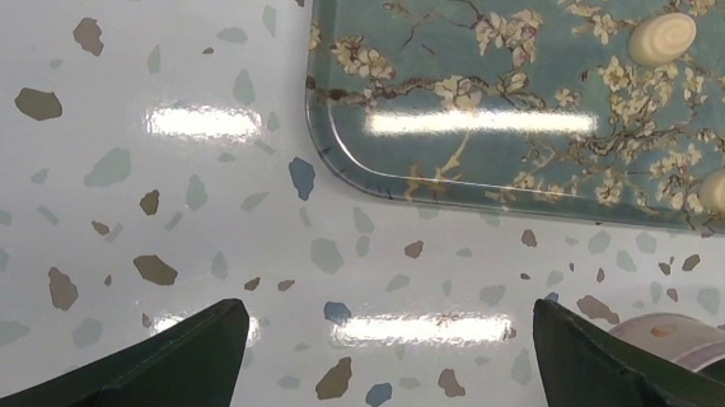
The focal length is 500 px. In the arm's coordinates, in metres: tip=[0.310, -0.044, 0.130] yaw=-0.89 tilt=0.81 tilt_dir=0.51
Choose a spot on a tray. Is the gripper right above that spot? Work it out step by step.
Tray: at (476, 82)
Going straight down, the gripper lands at: (356, 262)
Gap right in the picture ≈ 0.063 m
Gap up in the picture ≈ 0.096 m
Picture right, in the arm's axes = (cos(yaw), sin(yaw)) = (cos(-0.89), sin(-0.89)) = (0.629, -0.777)
Picture up, in the arm's axes = (-sin(yaw), cos(yaw)) = (0.777, 0.629)
Move = gap right × picture right + gap up × picture up = 0.063 × (0.629, -0.777) + 0.096 × (0.777, 0.629) = (0.114, 0.011) m
Target = tip + move = (0.310, -0.044) + (0.114, 0.011) = (0.424, -0.033) m
Distance to move = √(0.114² + 0.011²) = 0.115 m
Lined up (within 0.02 m)? 0.115 ≥ 0.02, so no
